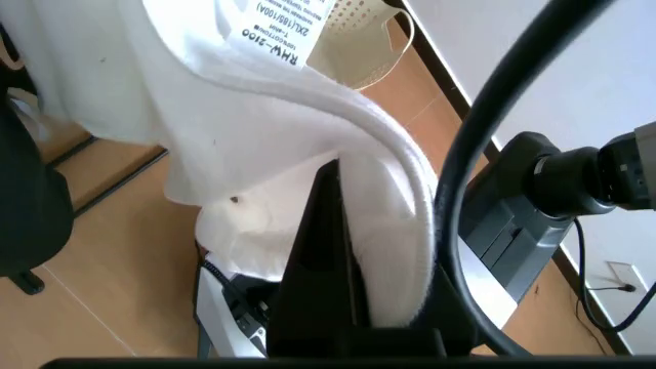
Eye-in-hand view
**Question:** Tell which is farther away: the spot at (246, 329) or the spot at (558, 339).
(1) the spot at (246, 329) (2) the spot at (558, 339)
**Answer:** 2

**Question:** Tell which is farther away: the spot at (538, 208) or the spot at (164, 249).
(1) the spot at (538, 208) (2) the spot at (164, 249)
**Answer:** 2

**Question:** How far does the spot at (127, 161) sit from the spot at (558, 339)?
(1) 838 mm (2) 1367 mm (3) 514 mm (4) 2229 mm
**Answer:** 4

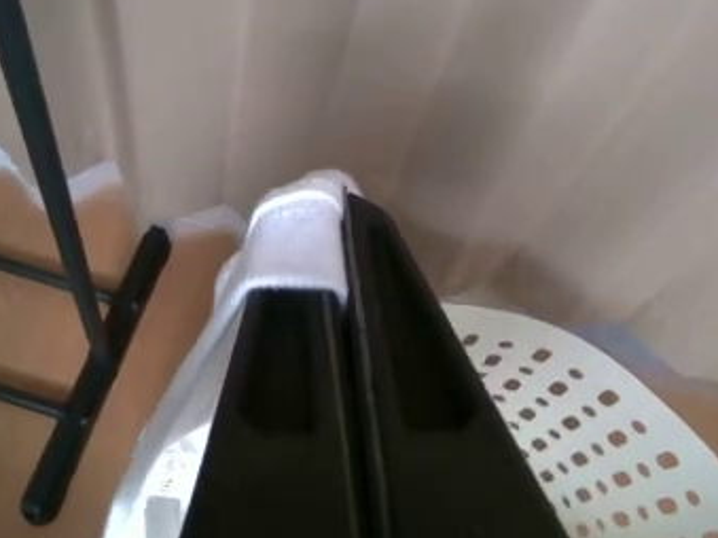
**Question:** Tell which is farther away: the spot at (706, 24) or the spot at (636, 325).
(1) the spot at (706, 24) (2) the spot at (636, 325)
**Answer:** 2

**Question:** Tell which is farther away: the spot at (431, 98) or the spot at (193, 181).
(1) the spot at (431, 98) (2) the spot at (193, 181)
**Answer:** 2

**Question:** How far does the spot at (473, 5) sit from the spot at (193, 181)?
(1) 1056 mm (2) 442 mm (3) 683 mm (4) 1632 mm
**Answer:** 2

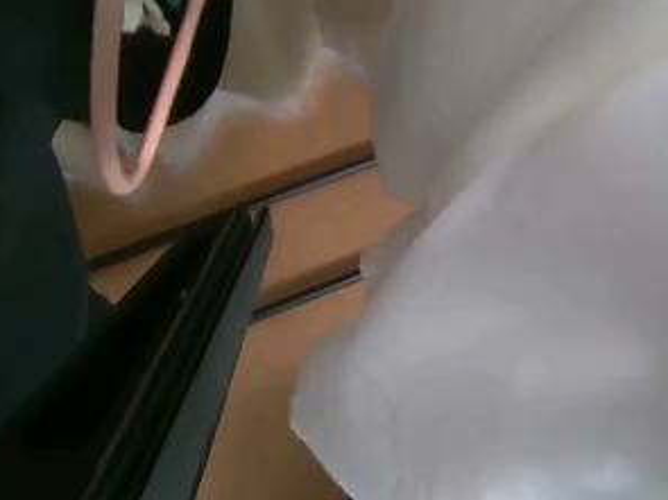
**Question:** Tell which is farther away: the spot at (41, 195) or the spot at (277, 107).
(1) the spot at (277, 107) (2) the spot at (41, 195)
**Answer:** 1

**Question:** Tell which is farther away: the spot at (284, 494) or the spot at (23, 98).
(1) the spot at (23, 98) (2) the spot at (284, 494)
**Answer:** 2

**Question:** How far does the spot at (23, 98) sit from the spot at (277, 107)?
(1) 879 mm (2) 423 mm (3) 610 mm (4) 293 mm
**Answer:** 1

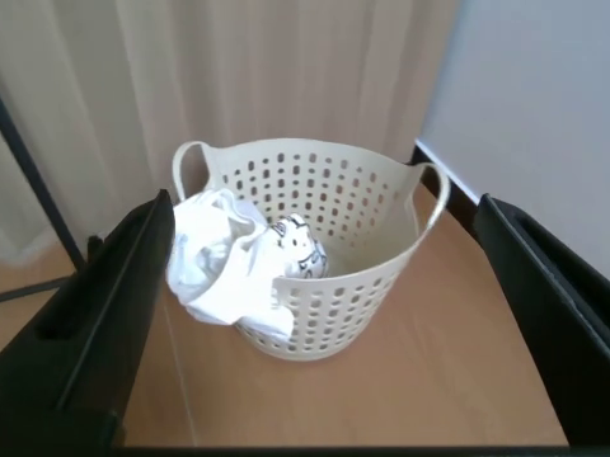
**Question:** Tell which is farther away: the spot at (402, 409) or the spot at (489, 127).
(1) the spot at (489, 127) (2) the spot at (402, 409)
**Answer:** 1

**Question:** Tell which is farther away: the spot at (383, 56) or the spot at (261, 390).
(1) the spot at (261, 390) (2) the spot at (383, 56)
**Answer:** 2

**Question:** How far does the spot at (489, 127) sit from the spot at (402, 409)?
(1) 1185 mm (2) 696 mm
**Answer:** 2

